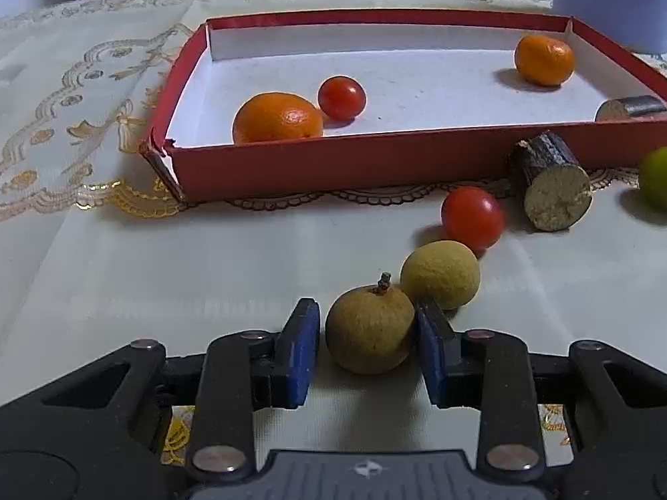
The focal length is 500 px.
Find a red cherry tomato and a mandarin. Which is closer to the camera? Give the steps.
Red cherry tomato: pixel (473, 218), depth ≈ 19.8 cm
Mandarin: pixel (273, 115), depth ≈ 22.7 cm
Comparison: 19.8 < 22.7
Closer: red cherry tomato
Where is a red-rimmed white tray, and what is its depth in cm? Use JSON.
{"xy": [447, 109], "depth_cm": 31.0}
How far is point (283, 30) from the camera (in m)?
0.367
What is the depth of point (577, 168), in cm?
20.8
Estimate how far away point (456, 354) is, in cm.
10.4
